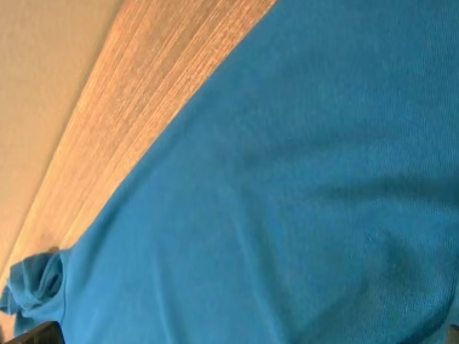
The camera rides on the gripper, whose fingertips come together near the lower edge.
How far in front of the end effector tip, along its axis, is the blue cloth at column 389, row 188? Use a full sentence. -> Projected onto the approach axis, the distance from the fingertips to the blue cloth at column 389, row 188 comes to 0.116m.
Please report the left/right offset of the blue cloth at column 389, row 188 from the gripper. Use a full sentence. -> The horizontal offset in the image from the tool tip to the blue cloth at column 389, row 188 is 0.065m right.
